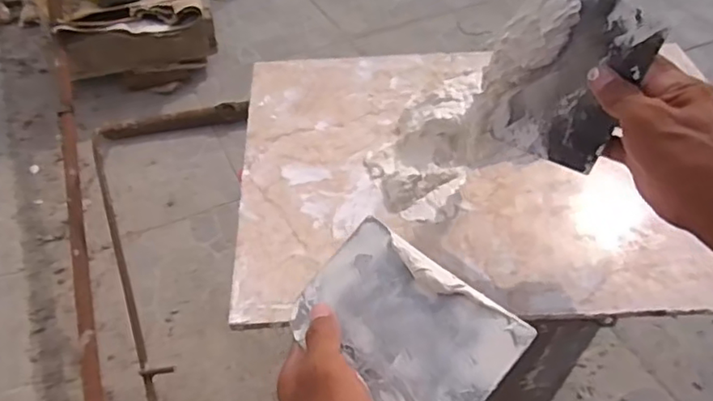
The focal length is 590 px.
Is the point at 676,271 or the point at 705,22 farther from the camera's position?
the point at 705,22

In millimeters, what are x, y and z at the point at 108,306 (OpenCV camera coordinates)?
(-385, 164, 891)

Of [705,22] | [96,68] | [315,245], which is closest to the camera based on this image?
[315,245]

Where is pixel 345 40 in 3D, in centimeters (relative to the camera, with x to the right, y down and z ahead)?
(-2.7, -36.4, 134.1)

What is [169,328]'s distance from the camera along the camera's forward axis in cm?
85.3

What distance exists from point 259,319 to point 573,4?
326 mm

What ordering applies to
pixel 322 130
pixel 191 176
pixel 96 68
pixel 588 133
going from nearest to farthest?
pixel 588 133, pixel 322 130, pixel 191 176, pixel 96 68

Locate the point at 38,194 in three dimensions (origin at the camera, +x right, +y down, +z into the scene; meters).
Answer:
(-0.581, -0.011, 1.033)

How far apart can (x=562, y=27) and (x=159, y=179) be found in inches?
32.12

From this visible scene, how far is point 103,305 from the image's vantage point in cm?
89.8

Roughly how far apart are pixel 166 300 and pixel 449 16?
0.941 m

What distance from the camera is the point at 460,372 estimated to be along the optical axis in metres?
0.330

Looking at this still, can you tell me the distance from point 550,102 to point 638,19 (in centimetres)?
8.3

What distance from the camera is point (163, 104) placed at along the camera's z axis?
3.984 ft

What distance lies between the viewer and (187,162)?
1.091m

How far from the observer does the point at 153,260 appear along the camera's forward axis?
37.27 inches

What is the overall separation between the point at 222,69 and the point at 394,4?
0.477 metres

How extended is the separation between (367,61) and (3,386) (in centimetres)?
66.2

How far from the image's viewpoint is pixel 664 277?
0.502 metres

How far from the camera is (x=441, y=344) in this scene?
344 mm

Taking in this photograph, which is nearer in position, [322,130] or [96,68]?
[322,130]

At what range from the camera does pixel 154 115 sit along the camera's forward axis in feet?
3.875
